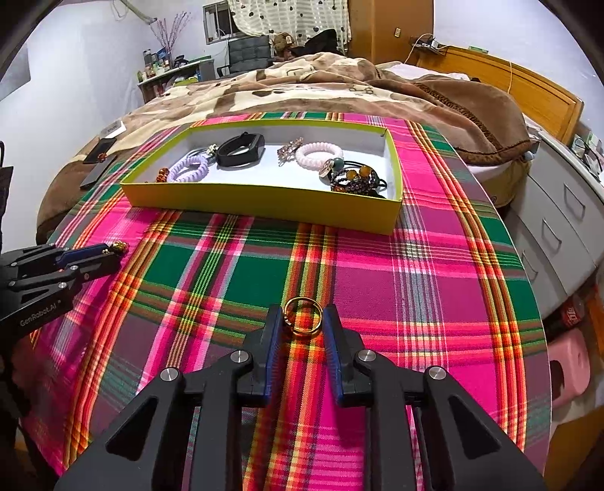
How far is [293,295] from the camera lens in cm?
14.1

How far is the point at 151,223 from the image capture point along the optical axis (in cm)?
19.4

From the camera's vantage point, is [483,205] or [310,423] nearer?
[310,423]

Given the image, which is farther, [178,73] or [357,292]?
[178,73]

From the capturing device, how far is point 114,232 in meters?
0.191

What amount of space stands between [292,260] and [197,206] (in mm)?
105

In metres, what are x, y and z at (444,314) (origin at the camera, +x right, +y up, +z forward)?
(0.092, -0.039, 0.125)

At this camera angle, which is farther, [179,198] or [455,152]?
[455,152]

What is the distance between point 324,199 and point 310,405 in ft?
0.421

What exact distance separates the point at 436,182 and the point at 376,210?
0.409 feet

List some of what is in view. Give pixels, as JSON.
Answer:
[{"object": "gold ring", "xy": [303, 319]}, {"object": "pink stool", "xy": [569, 365]}]

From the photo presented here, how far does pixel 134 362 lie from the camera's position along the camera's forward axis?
110mm

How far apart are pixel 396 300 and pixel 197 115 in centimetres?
78.7

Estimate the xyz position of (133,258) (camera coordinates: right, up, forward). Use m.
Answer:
(-0.147, -0.004, 0.167)

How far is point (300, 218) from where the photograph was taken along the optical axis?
0.581ft

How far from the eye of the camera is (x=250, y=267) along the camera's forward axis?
0.156 metres

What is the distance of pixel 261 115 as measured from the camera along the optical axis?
1.223 ft

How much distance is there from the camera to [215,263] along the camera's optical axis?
0.524 feet
